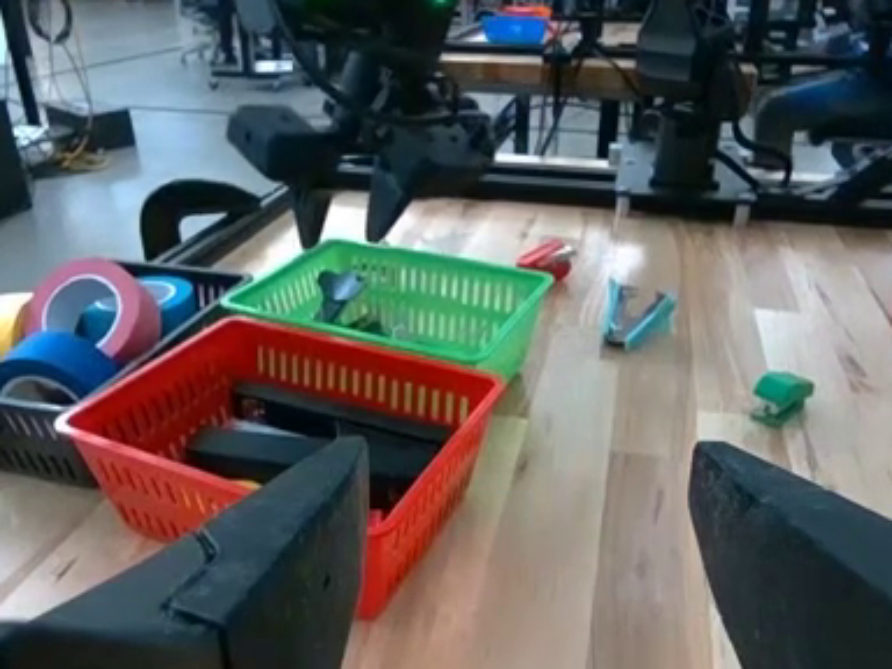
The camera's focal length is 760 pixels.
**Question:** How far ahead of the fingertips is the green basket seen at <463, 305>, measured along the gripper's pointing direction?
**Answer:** 34.4 centimetres

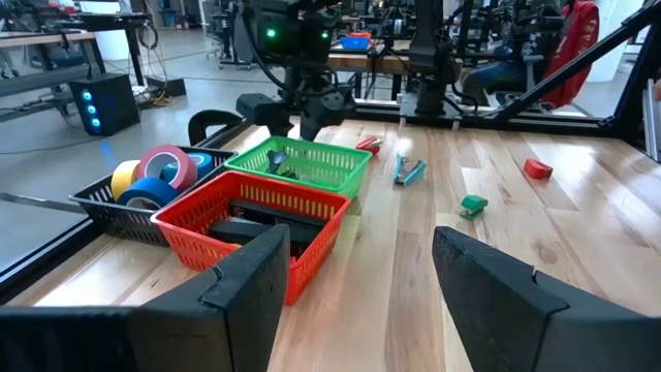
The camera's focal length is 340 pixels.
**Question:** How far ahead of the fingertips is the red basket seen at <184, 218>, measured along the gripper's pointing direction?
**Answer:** 20.5 centimetres

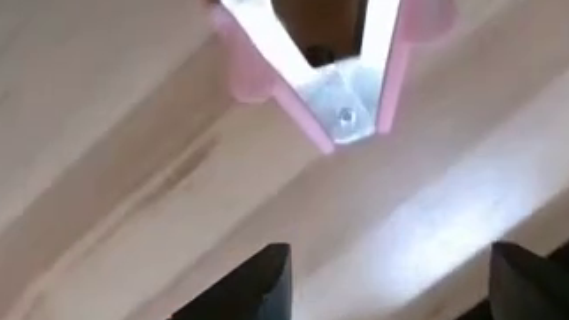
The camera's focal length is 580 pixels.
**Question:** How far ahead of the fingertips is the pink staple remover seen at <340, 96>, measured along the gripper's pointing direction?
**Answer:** 2.8 centimetres

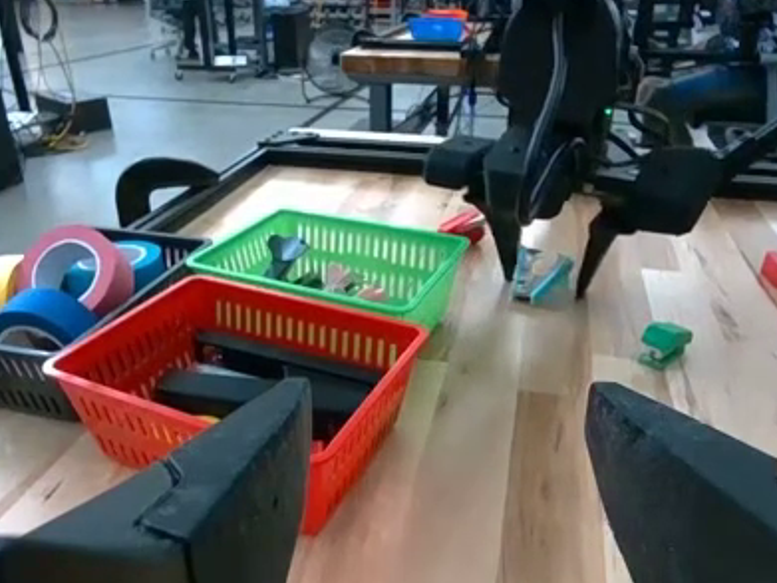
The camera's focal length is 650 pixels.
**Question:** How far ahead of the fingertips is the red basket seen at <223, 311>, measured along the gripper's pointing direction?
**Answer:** 26.0 centimetres

